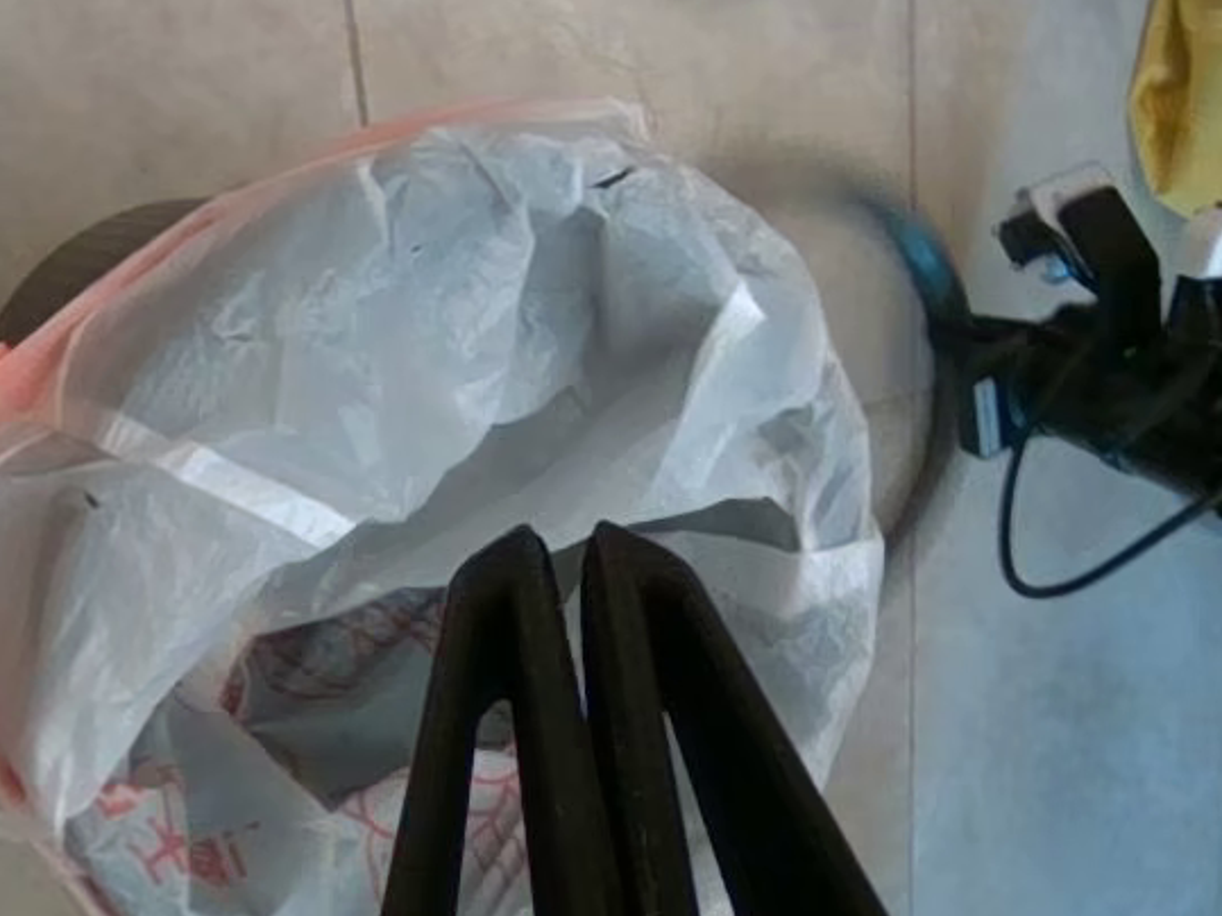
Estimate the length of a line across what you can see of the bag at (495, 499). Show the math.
Physical size ≈ 24.5 cm
Edge pixels: (9, 805), (814, 299)
Apparent size = √((814 - 9)² + (805 - 299)²) = 951 px
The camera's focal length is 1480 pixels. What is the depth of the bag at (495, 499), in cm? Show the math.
Distance from the camera = focal length × physical size / apparent size = 1480 × 24.5 / 951 = 38.1 cm
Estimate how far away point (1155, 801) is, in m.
1.01
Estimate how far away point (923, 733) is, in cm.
88.4
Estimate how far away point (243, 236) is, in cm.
34.2
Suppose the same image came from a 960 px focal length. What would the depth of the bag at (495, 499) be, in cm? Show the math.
Distance from the camera = focal length × physical size / apparent size = 960 × 24.5 / 951 = 24.7 cm
